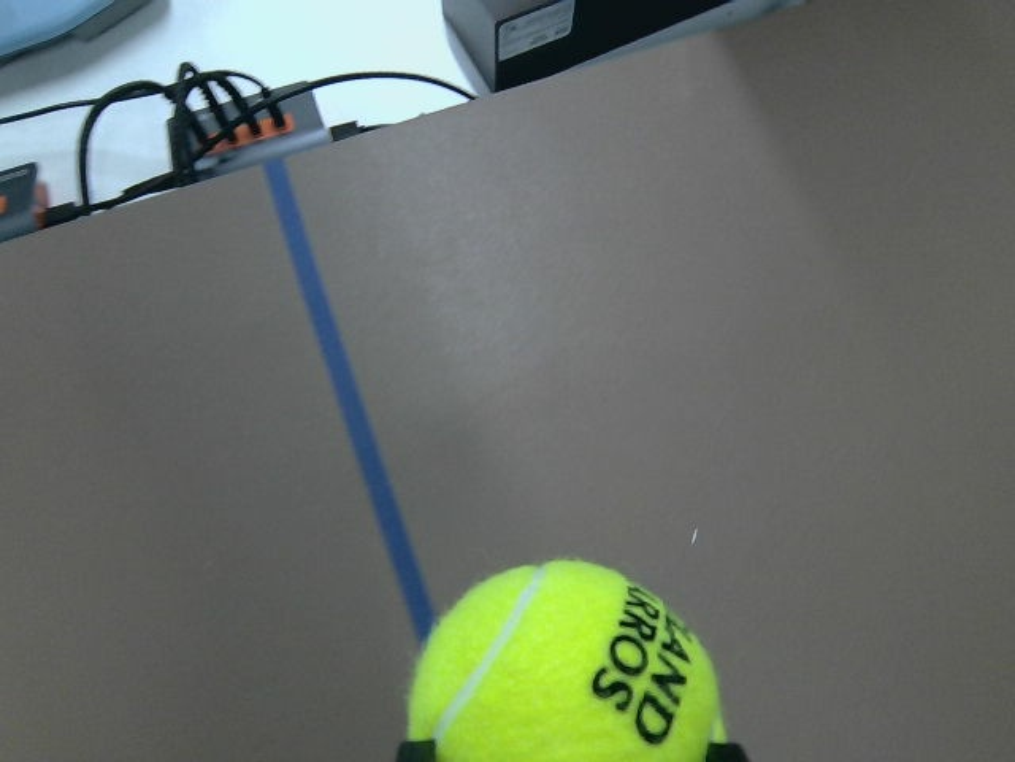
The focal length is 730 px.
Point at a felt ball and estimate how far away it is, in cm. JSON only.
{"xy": [559, 662], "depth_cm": 14.2}
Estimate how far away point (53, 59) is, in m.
0.48
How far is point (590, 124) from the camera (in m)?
0.39
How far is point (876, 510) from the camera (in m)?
0.34
